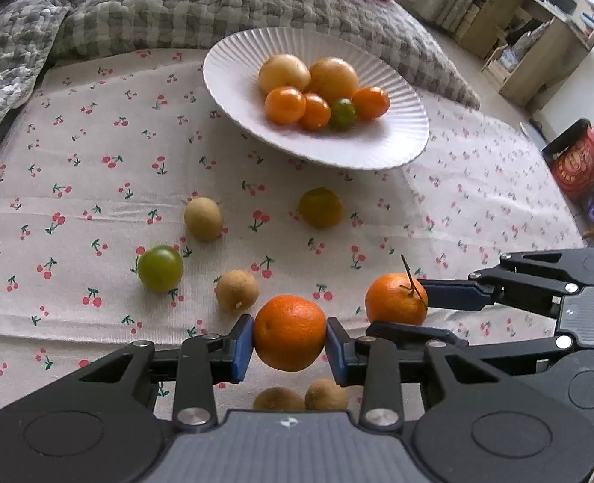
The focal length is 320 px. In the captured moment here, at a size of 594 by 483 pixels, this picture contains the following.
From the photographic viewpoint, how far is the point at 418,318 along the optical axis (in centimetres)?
16.6

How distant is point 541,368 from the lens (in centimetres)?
9.3

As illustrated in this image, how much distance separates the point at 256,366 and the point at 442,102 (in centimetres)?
41.6

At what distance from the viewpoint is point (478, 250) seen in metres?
0.282

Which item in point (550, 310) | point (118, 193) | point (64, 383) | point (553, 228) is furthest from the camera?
point (553, 228)

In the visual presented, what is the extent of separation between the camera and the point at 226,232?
215 millimetres

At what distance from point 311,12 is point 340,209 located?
265 millimetres

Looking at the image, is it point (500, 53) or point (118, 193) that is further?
point (500, 53)

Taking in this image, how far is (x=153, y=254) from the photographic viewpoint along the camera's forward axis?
0.171 m

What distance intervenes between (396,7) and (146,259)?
1.787 feet

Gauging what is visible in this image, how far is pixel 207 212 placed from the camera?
0.642 feet

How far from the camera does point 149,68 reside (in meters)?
0.271

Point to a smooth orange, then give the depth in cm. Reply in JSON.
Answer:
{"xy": [290, 332], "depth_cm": 13.5}

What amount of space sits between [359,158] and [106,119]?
0.219m

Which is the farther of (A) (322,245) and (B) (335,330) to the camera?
(A) (322,245)

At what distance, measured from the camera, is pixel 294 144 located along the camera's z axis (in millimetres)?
223

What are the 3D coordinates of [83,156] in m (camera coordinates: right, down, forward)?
(-0.171, -0.070, 0.209)

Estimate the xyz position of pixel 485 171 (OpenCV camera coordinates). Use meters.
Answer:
(0.246, -0.093, 0.358)
